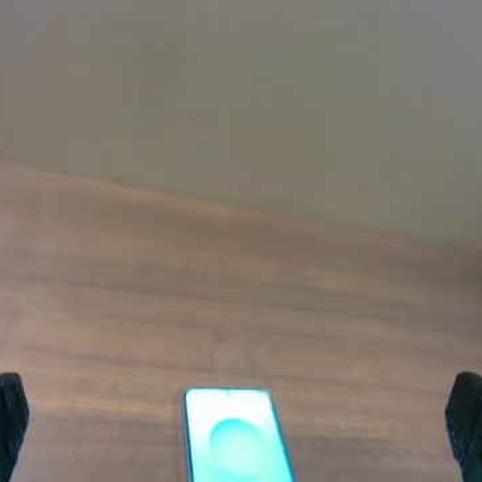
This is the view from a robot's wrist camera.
The phone seen at (234,442) appears at a camera distance of 300 millimetres.
Measured left/right from the fingertips, the phone seen at (234,442) sits 3 millimetres to the left.
